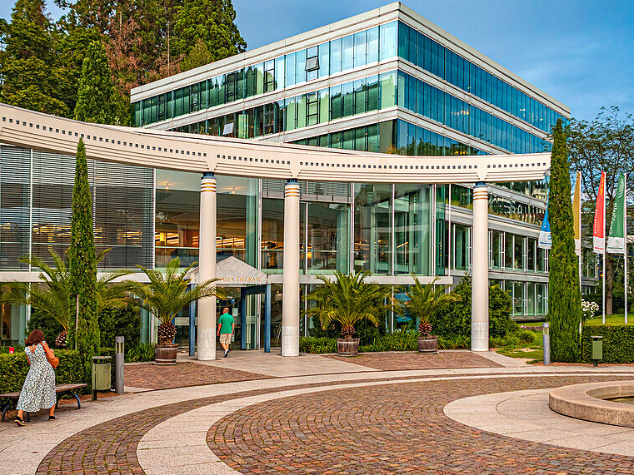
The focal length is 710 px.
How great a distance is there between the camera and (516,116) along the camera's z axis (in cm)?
4891

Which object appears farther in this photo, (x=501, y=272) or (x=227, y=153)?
(x=501, y=272)

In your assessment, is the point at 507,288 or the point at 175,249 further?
the point at 507,288

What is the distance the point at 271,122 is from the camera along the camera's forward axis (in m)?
42.2

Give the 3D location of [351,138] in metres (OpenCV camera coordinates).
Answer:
(1.84, -5.33, 37.89)

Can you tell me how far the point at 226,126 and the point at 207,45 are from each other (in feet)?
79.7

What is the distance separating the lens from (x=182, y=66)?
63.6m

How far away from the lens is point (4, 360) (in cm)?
1327

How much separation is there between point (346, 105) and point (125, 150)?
57.1ft

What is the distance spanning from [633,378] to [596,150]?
3468 centimetres

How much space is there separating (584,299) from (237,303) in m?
39.1

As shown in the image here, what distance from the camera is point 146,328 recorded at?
26390mm

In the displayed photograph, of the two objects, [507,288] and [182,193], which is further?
[507,288]

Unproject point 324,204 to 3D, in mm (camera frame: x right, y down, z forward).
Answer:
(328, -1462, 30893)

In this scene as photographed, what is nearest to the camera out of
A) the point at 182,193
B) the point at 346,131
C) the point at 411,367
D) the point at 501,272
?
the point at 411,367

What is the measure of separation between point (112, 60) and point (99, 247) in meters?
43.8

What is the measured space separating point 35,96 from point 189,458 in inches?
1625

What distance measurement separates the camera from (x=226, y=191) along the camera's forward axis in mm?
28685

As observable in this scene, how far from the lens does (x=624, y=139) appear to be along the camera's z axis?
49694 mm

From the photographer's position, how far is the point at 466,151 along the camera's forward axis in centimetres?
4134

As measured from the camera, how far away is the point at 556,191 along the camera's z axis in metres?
25.9

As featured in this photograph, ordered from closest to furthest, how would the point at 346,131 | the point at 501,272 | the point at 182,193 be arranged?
the point at 182,193 → the point at 346,131 → the point at 501,272

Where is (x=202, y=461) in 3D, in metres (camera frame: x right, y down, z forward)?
(-1.54, 3.03, 9.68)
